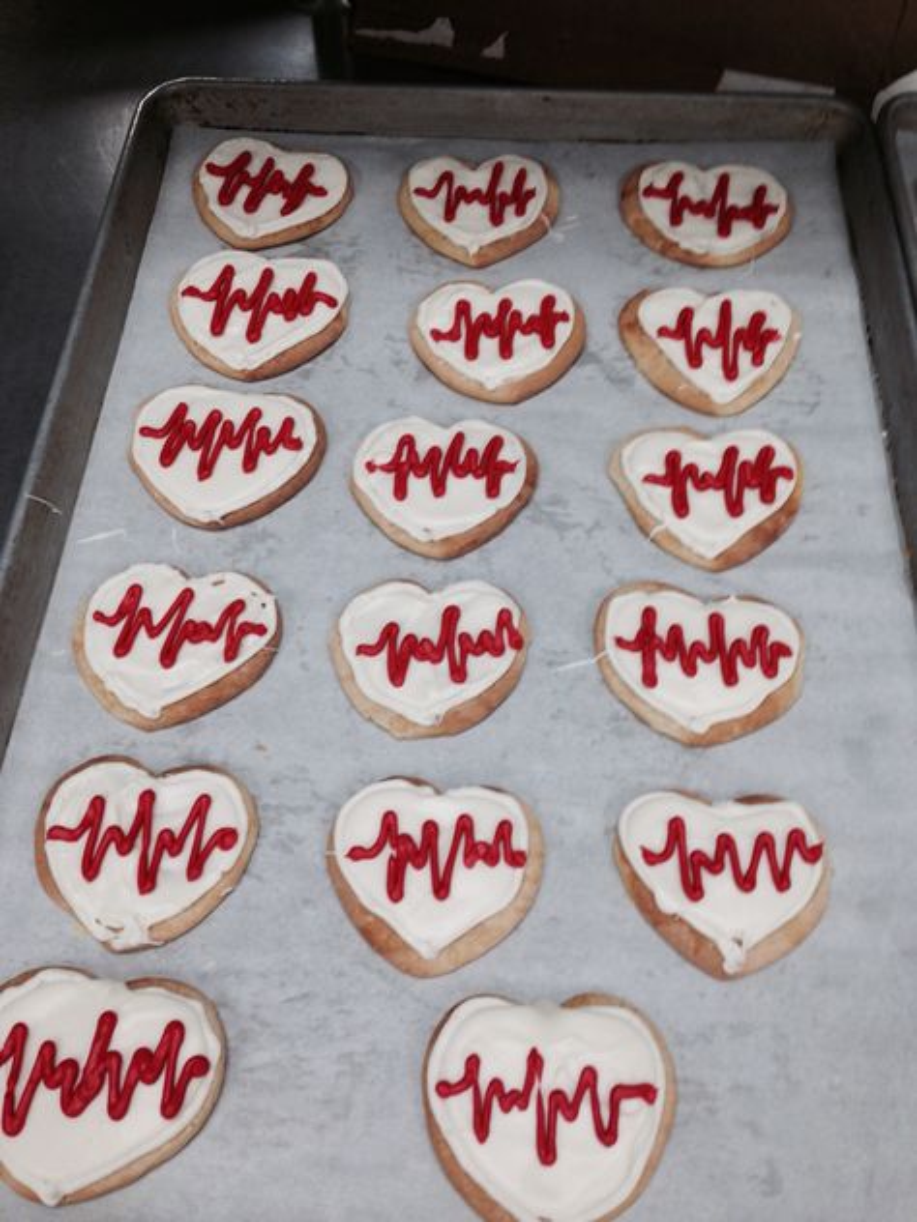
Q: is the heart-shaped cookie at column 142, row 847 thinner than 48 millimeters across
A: No.
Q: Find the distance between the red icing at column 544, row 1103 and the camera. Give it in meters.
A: It's 0.605 meters away.
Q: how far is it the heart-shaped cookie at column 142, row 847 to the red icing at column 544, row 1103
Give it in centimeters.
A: Approximately 17.0 centimeters.
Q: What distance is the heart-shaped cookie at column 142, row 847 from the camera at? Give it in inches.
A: Looks like 25.5 inches.
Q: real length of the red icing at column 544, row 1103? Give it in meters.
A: I'd put the red icing at column 544, row 1103 at 0.073 meters.
